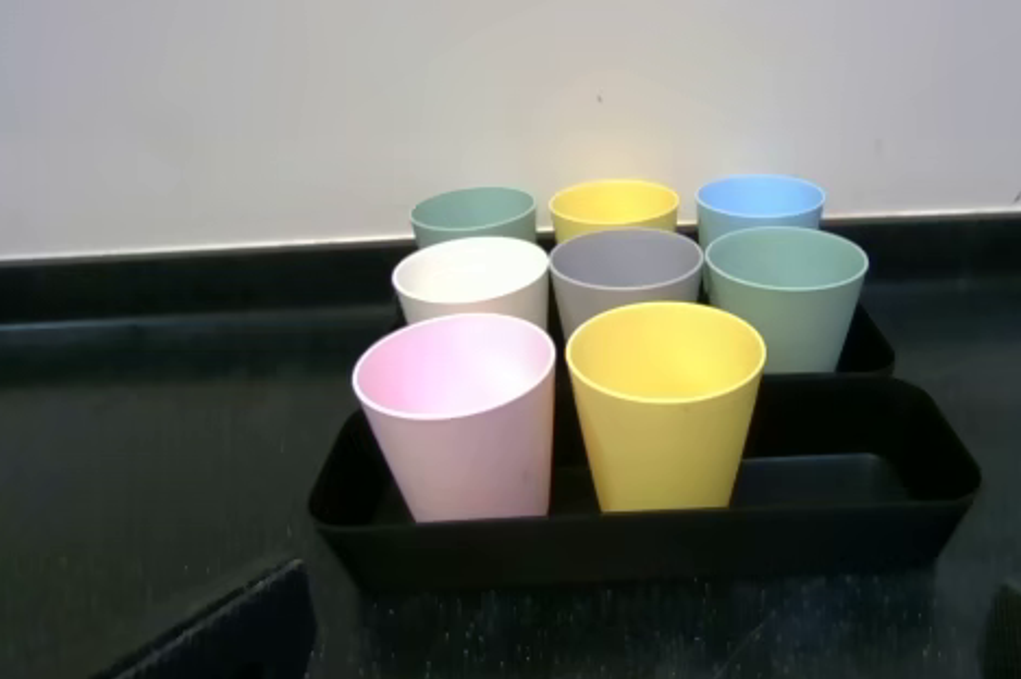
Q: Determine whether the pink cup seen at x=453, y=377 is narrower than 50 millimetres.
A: No
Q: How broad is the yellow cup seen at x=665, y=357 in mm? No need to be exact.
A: 63
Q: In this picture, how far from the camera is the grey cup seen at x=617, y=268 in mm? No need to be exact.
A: 370
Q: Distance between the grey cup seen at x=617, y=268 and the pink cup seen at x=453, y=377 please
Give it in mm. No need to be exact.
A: 112
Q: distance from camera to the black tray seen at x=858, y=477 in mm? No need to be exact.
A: 327
